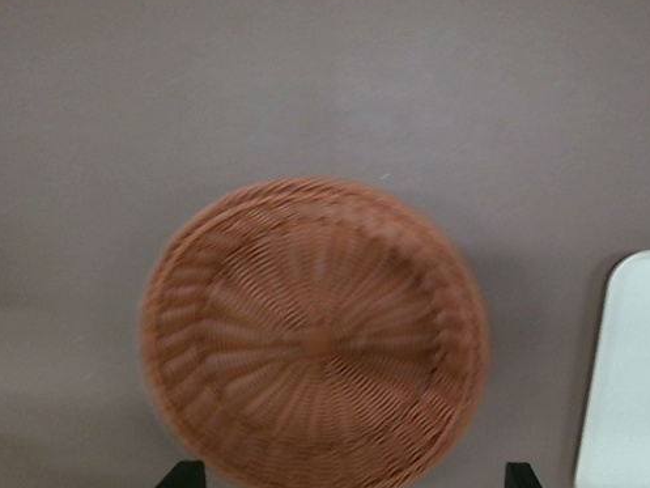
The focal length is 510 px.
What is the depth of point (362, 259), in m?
0.450
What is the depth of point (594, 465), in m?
0.516
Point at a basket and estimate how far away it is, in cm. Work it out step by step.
Location: (313, 318)
Edges: (141, 342), (487, 342)
Size in the image = 487 - 141 = 346 px
True size ≈ 28.7 cm
Depth = focal length × true size / size in the image = 510 × 28.7 / 346 = 42.3 cm
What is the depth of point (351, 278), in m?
0.454
